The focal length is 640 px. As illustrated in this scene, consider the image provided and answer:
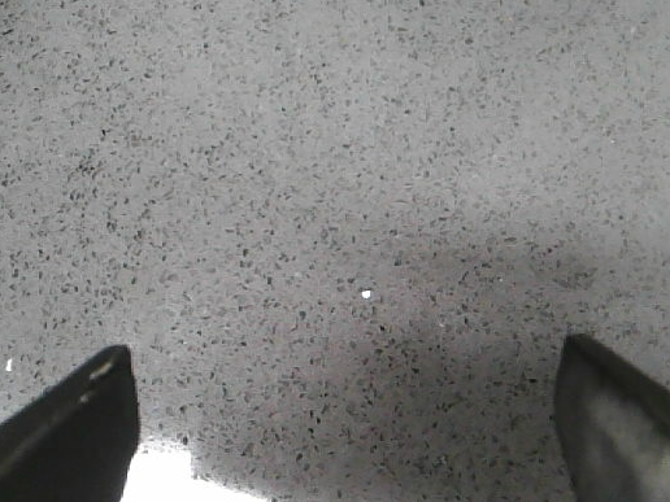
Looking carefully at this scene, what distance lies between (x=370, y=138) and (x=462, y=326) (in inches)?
3.34

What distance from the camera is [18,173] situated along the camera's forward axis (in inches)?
10.07

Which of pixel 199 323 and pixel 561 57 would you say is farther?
pixel 561 57

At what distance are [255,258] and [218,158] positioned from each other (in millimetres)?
44

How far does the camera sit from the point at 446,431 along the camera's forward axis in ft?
0.794

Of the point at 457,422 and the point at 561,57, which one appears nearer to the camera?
the point at 457,422

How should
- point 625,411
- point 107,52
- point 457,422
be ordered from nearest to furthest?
point 625,411 → point 457,422 → point 107,52

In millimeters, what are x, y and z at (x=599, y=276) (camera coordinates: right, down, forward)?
(106, 10, 256)

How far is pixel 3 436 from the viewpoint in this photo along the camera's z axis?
0.278 feet

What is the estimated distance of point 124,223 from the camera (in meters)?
0.253

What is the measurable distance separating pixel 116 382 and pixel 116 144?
0.178 m

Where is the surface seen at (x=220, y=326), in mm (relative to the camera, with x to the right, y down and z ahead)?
(-44, 28, 246)

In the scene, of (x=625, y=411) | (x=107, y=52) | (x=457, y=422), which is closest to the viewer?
(x=625, y=411)

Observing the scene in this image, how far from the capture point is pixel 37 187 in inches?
10.03

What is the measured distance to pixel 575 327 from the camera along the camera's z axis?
0.252 meters

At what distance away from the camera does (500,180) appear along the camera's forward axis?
263 millimetres

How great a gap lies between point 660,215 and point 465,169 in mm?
82

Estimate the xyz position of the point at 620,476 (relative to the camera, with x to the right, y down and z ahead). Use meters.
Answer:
(0.041, 0.033, 0.095)

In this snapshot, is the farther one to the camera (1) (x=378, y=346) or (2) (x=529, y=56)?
(2) (x=529, y=56)

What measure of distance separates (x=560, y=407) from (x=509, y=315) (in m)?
0.138

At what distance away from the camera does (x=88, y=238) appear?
9.90 inches

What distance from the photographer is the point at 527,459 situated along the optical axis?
9.49 inches

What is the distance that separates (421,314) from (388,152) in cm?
6.8
